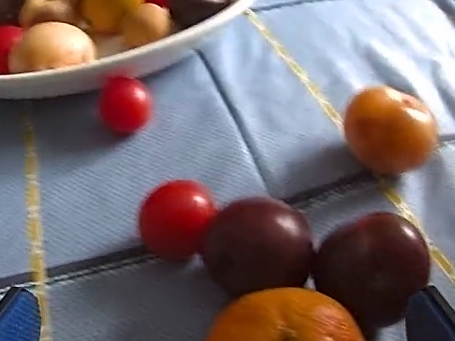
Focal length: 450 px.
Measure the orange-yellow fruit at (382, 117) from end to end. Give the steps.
Actual span ≈ 4.3 cm
Edge pixels: (363, 89), (416, 169)
Span in pixels = √((416 - 363)² + (169 - 89)²) = 96 px
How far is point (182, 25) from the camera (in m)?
0.271
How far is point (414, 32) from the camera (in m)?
0.297
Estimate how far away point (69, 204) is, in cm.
19.6
